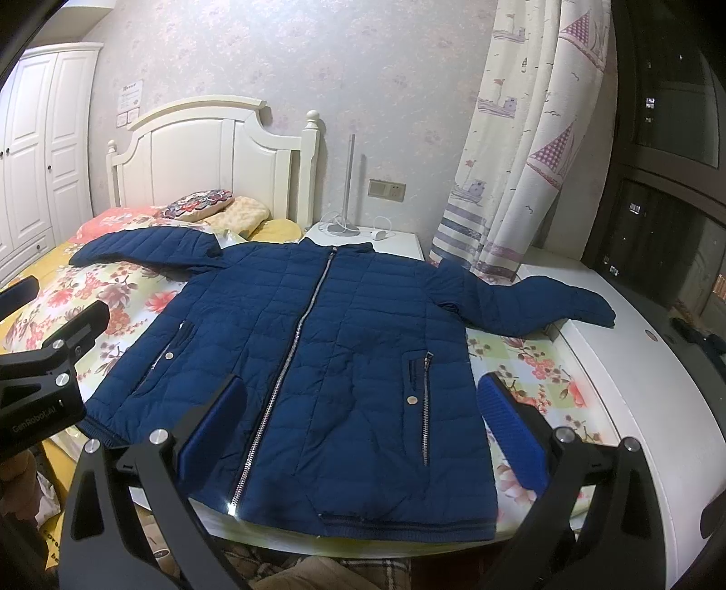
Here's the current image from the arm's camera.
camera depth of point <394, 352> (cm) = 39
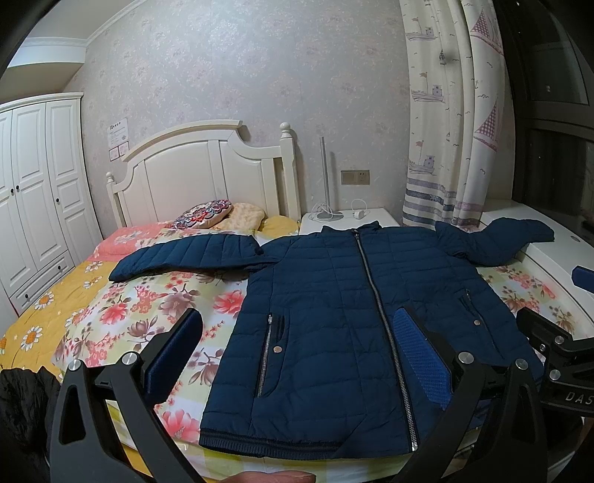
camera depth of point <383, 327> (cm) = 33
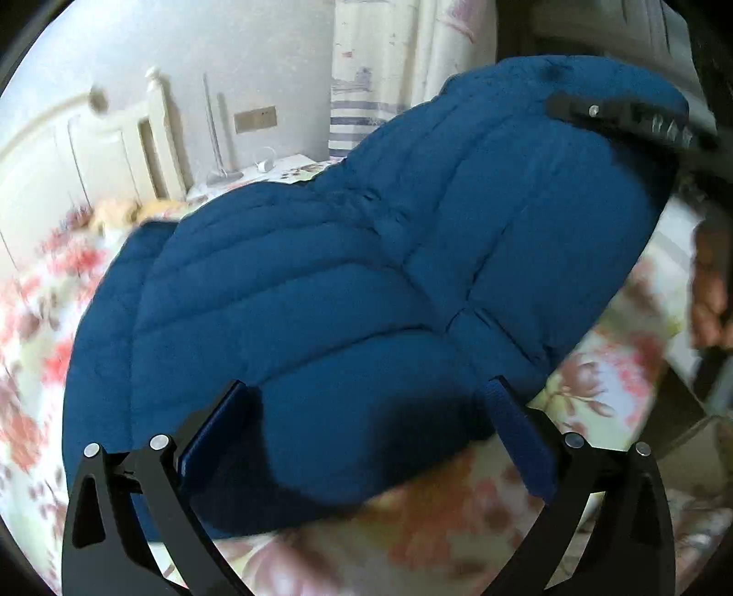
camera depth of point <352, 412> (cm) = 11
